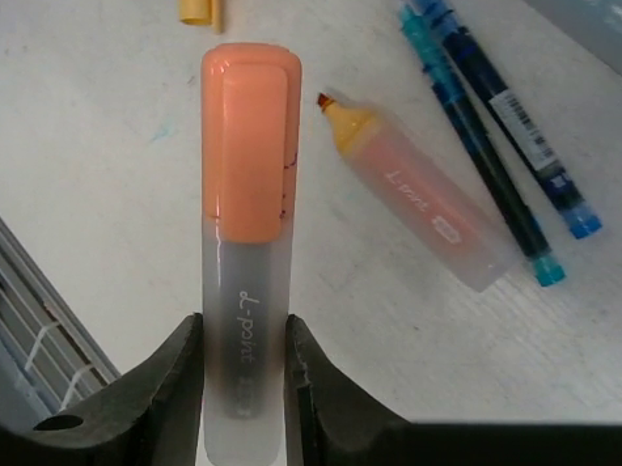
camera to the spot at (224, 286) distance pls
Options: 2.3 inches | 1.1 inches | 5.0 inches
5.0 inches
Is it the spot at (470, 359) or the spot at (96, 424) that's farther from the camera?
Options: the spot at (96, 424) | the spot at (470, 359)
the spot at (470, 359)
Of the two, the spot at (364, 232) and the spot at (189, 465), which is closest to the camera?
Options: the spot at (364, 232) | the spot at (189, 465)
the spot at (189, 465)
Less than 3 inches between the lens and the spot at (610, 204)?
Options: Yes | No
No
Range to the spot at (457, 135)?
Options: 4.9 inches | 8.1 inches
8.1 inches
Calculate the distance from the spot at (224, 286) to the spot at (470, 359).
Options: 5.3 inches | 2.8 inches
5.3 inches
